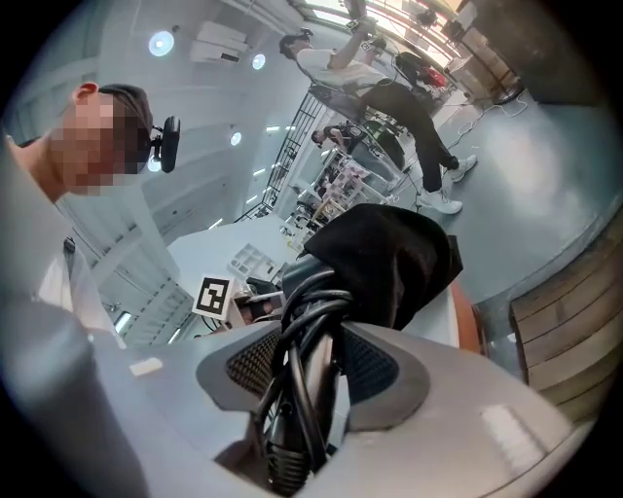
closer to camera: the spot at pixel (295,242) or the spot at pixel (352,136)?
the spot at pixel (352,136)
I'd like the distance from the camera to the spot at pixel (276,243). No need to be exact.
around 5.2 m
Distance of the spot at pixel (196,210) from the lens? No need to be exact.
around 5.9 m
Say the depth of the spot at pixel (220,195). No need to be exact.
around 6.8 m
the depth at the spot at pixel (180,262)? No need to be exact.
around 3.1 m
